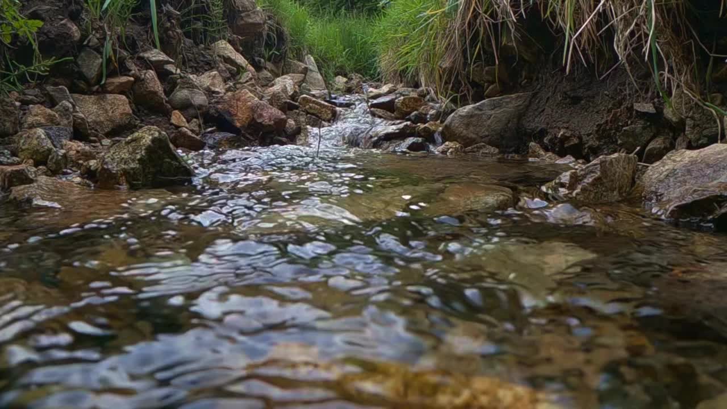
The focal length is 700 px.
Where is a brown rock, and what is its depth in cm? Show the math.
Position in the image: (597, 180)
Edges: (543, 191), (635, 171)
Size in the image = sqrt((635 - 543)^2 + (191 - 171)^2) = 94 px
Actual size ≈ 22.3 cm
Depth = focal length * actual size / size in the image = 700 * 22.3 / 94 = 166.1 cm
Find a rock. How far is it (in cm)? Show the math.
Position in the image: (143, 162)
Edges: (99, 165), (187, 165)
Size in the image = 187 - 99 = 88 px
Actual size ≈ 22.7 cm
Depth = focal length * actual size / size in the image = 700 * 22.7 / 88 = 180.6 cm
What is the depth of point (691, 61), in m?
1.836
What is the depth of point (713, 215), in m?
1.418
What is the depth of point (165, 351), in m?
0.931
